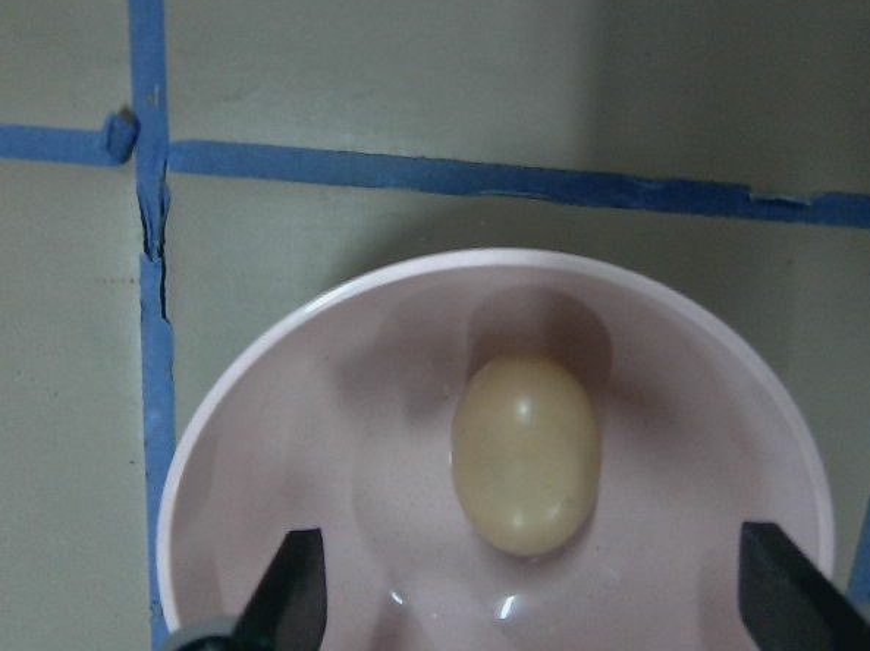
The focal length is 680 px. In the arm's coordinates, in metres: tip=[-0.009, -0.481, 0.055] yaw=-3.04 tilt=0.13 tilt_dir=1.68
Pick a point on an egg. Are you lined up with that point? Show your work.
Egg: pixel (525, 430)
Where the gripper would land: (519, 498)
Error right in the picture ≈ 0.002 m
Error up in the picture ≈ 0.018 m
Picture right, in the arm's axes = (cos(yaw), sin(yaw)) = (cos(-3.04), sin(-3.04)) = (-0.995, -0.101)
Picture up, in the arm's axes = (-sin(yaw), cos(yaw)) = (0.101, -0.995)
Move = error right · picture right + error up · picture up = 0.002 · (-0.995, -0.101) + 0.018 · (0.101, -0.995) = (0.000, -0.018) m
New position = tip + move = (-0.009, -0.481) + (0.000, -0.018) = (-0.009, -0.499) m
Distance to move = √(0.000² + (-0.018)²) = 0.018 m
Lined up (within 0.02 m)? 0.018 < 0.02, so yes
